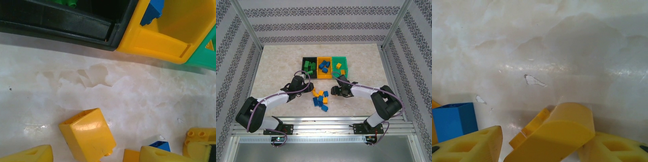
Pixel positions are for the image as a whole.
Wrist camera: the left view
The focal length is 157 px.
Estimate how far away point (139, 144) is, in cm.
19.5
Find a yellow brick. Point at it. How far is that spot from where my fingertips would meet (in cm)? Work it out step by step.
Where the fingertips would meet: at (96, 153), depth ~ 9.4 cm
Yellow brick: at (87, 136), depth ~ 12.8 cm
Forward = object depth - fingertip depth = 12.8 - 9.4 = 3.4 cm
Right of the fingertips ~ -0.7 cm
Down from the fingertips ~ -0.1 cm
Distance = sqrt(forward**2 + right**2 + down**2) = sqrt(3.4**2 + (-0.7)**2 + (-0.1)**2) = 3.5 cm
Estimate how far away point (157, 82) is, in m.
0.231
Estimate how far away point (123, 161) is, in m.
0.177
